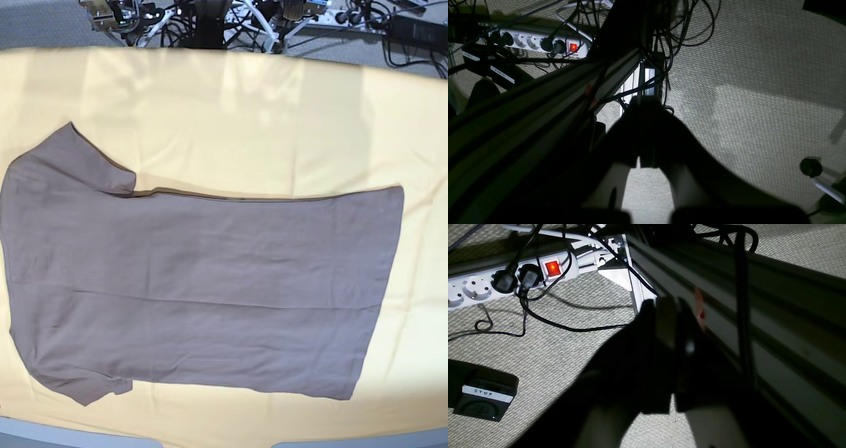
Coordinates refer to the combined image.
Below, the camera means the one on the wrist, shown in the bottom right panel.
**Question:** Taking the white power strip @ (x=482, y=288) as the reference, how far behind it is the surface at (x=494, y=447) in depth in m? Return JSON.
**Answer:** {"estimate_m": 0.24}

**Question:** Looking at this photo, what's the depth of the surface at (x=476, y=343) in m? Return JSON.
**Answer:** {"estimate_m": 0.56}

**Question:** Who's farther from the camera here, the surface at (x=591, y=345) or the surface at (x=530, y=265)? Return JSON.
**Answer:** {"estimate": "surface at (x=591, y=345)"}

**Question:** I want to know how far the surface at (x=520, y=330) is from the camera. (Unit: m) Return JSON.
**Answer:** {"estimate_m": 0.57}

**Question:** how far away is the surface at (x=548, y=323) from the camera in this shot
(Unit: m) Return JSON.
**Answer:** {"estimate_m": 0.57}

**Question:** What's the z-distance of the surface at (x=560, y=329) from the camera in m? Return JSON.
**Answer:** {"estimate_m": 0.58}

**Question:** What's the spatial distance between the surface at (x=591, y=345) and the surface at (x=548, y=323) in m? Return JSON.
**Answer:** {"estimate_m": 0.10}

